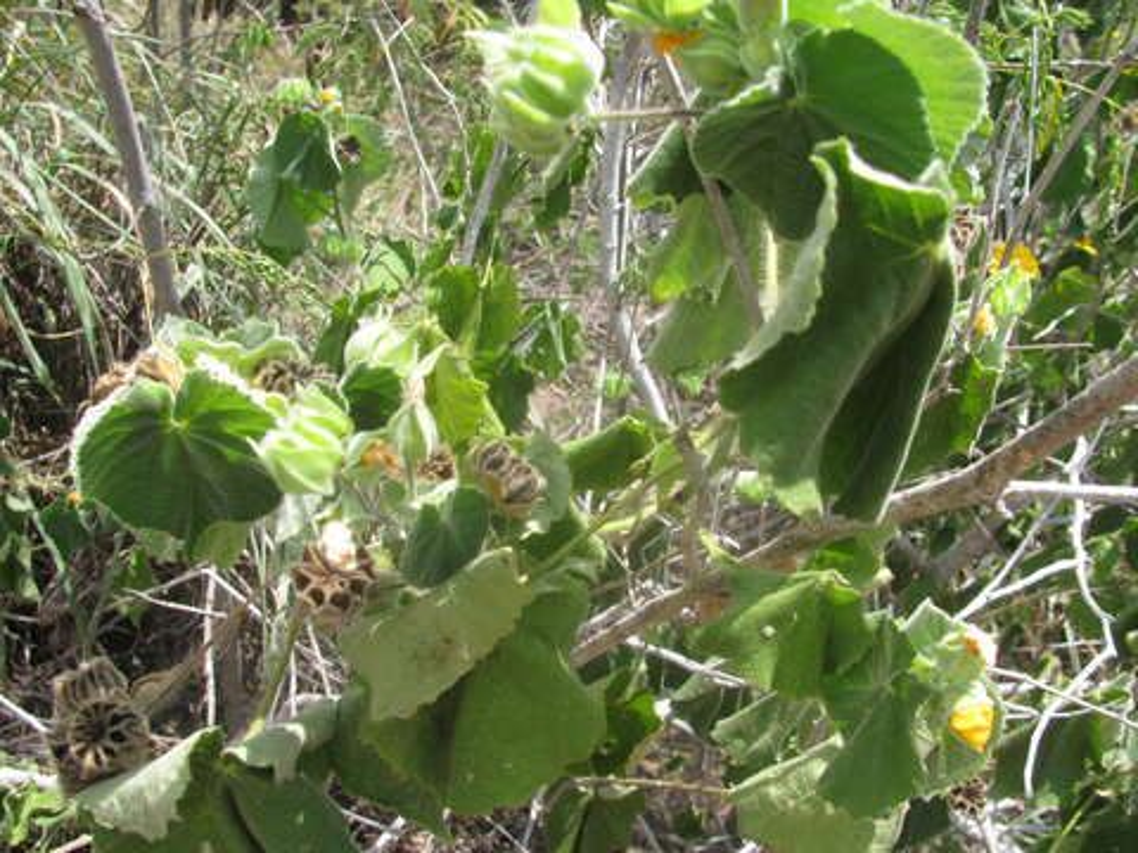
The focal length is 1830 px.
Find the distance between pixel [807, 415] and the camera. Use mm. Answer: 287
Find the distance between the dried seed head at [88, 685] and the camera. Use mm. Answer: 362
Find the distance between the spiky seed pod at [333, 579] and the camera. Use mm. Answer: 337
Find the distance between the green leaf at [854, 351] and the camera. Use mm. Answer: 285
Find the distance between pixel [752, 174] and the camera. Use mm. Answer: 303
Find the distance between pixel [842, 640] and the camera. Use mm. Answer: 388
